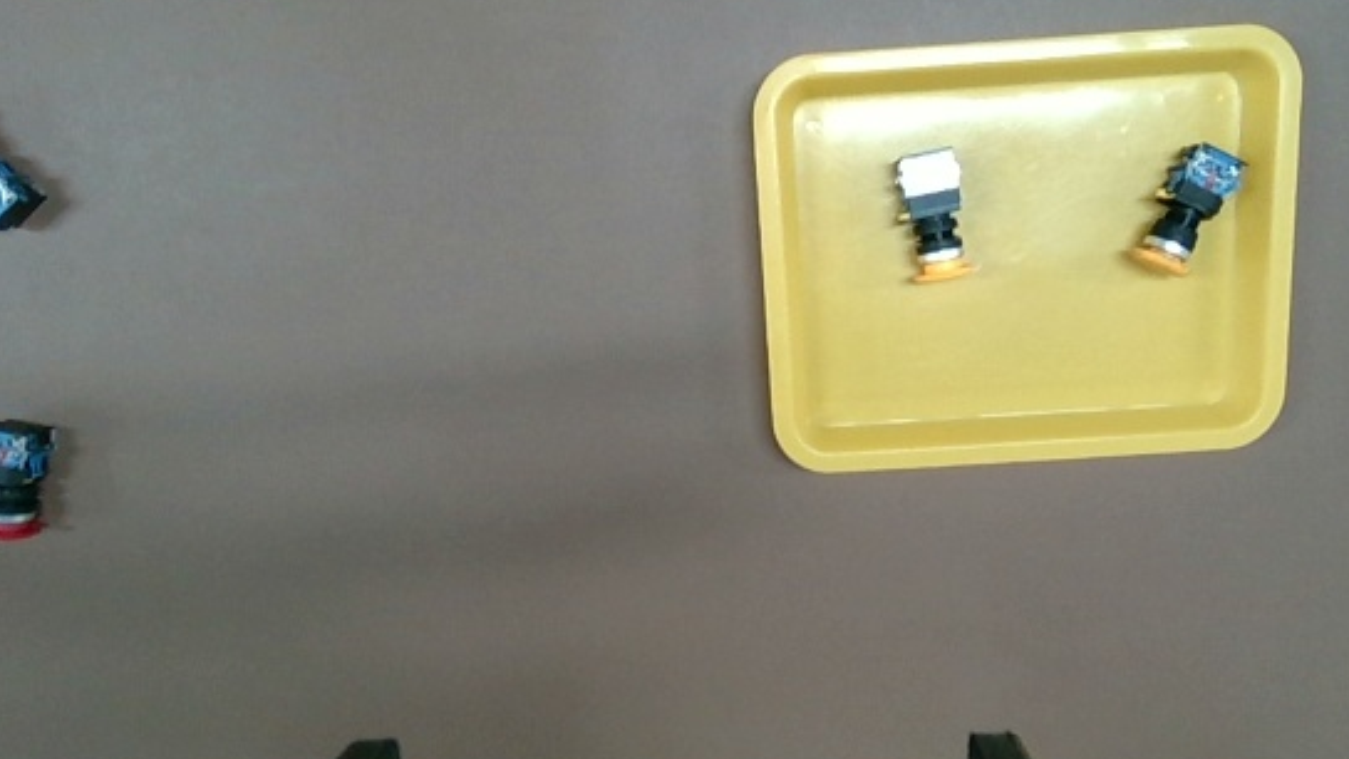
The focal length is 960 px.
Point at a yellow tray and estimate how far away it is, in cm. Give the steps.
Location: (1042, 350)
Endpoints: (763, 266), (1295, 233)
Size in the image = √((1295 − 763)² + (266 − 233)²) = 533 px
Physical size ≈ 33.3 cm
Distance from the camera = focal length × physical size ÷ size in the image = 960 × 33.3 ÷ 533 = 60.0 cm
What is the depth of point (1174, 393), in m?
0.645
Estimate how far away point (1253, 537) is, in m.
0.665
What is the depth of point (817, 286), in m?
0.635
